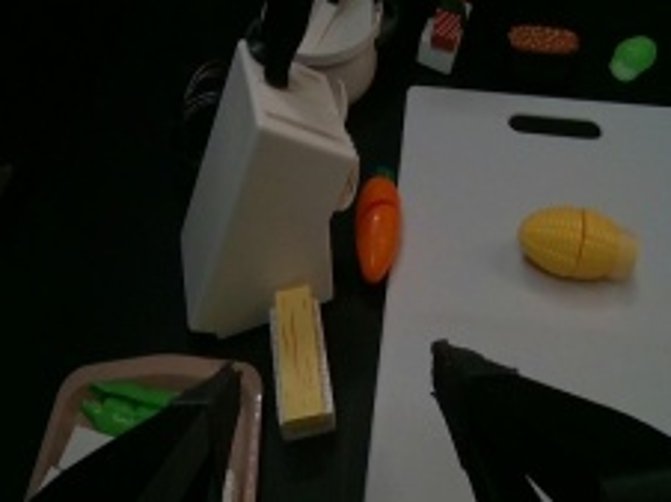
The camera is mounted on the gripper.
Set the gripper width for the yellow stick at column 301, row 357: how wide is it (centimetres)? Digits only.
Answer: 3.2
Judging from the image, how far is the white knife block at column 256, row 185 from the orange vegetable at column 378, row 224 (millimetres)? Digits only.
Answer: 115
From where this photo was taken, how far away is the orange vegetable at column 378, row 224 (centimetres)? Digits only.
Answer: 35.0
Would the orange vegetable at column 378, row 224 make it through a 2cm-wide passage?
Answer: no
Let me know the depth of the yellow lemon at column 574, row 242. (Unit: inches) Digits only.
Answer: 12.8
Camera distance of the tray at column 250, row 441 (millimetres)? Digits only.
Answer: 300
